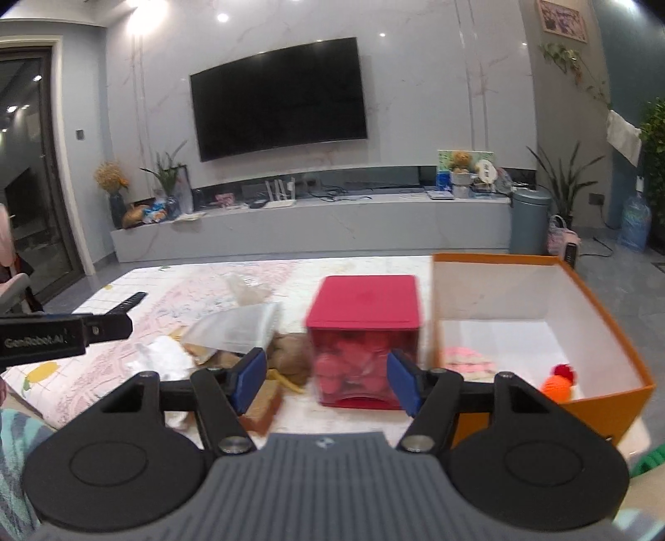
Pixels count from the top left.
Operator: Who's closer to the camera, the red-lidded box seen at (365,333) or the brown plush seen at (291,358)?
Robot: red-lidded box
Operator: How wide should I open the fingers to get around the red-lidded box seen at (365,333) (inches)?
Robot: 4.1
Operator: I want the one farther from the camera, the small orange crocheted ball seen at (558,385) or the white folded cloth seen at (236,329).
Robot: white folded cloth
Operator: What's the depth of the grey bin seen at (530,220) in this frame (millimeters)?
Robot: 1390
